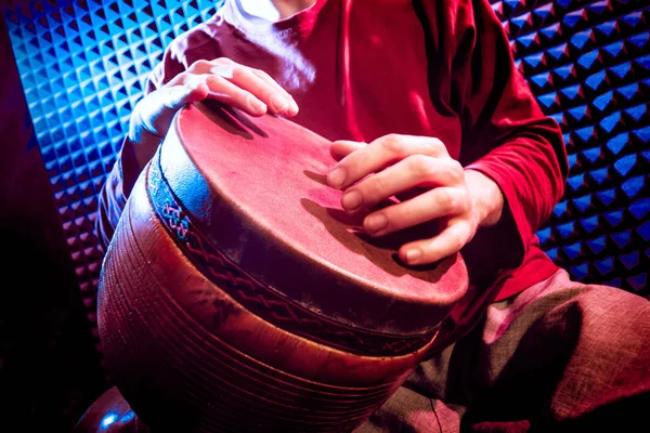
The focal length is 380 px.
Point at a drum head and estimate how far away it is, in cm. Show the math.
Position in the image: (291, 224)
Edge pixels: (166, 140), (439, 322)
Span in pixels = √((439 - 166)² + (322 - 140)²) = 328 px
True span ≈ 27.3 cm
Depth = focal length × true span / span in pixels = 380 × 27.3 / 328 = 31.6 cm
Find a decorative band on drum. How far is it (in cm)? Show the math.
Position in the image: (262, 292)
Edge pixels: (147, 193), (407, 353)
Span in pixels = √((407 - 147)² + (353 - 193)²) = 305 px
True span ≈ 24.5 cm
Depth = focal length × true span / span in pixels = 380 × 24.5 / 305 = 30.5 cm
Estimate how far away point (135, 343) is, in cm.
33.4
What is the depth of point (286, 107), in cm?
42.9
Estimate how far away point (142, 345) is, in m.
0.329
